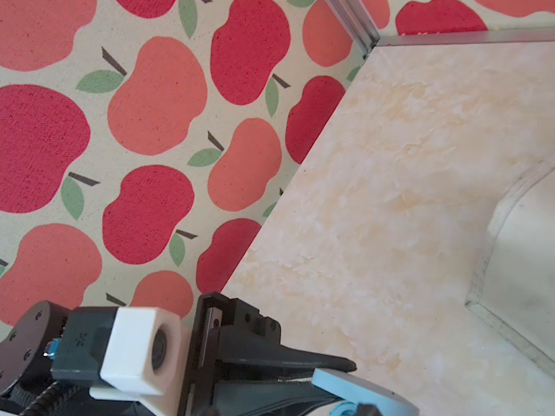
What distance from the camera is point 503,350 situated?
0.346m

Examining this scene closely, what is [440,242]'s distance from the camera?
44.2 cm

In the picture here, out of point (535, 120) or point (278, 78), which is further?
point (278, 78)

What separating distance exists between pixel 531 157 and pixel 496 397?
0.254 metres

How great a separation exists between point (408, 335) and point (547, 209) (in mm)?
203

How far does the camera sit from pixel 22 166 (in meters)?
0.543

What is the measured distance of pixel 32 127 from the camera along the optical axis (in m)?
0.535

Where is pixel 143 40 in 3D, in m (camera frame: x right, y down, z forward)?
(-0.210, -0.245, 0.577)

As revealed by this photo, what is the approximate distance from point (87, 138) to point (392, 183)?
0.480 metres

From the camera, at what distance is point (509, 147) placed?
1.437 feet

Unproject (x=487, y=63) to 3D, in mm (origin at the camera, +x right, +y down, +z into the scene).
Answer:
(305, -195, 521)

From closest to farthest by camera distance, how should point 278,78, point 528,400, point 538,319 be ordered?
point 538,319
point 528,400
point 278,78

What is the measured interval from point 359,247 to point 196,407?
37.3 cm

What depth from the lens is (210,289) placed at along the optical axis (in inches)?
30.63

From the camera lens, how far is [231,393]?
0.635 ft

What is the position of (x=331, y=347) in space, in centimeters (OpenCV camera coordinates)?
(7.5, 17.8, 48.0)

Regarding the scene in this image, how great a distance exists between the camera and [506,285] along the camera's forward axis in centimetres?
31.4

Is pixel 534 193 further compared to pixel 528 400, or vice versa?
pixel 528 400

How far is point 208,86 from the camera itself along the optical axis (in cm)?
64.9

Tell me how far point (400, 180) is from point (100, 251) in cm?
52.2

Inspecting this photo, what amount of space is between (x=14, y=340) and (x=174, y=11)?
0.516m

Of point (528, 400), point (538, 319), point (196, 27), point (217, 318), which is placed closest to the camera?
point (217, 318)

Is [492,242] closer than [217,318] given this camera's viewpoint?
No
